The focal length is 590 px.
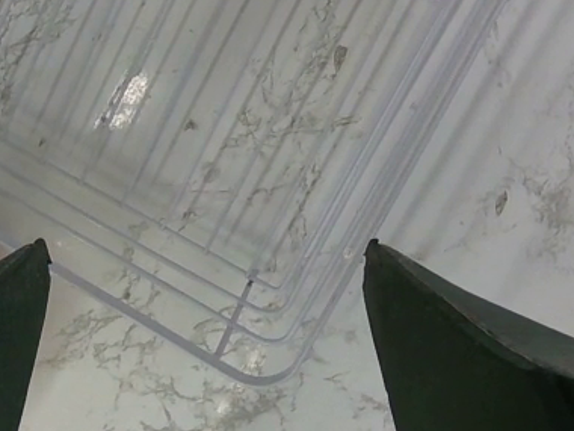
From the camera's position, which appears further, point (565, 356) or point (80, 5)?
point (80, 5)

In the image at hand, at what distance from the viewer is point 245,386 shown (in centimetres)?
38.9

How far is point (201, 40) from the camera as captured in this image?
363 millimetres

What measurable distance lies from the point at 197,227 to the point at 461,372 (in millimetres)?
292

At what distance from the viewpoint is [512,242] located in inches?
14.53

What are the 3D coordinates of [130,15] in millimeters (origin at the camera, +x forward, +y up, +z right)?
(363, 128, -100)

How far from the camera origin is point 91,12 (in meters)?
0.364

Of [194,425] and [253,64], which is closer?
[253,64]

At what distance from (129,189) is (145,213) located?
0.019m

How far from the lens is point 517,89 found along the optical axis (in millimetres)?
358

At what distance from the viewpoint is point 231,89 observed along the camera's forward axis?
366 mm

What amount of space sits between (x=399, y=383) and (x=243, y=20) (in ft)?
0.926

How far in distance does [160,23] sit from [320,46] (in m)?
0.102

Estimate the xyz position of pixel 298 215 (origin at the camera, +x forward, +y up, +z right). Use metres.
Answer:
(0.373, 0.000, 0.006)

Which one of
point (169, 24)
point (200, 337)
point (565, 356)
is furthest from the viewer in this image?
point (200, 337)

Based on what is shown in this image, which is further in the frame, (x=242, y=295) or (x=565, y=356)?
(x=242, y=295)

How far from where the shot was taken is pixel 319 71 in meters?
0.362

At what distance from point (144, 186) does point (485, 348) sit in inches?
12.30

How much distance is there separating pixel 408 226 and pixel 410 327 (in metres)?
0.254

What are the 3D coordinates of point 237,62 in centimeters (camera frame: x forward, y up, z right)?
(36.3, 9.5, -3.1)

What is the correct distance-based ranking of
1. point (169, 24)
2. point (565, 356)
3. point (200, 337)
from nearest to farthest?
point (565, 356), point (169, 24), point (200, 337)

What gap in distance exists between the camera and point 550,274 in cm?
37.0

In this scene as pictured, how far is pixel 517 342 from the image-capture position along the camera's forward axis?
92 mm
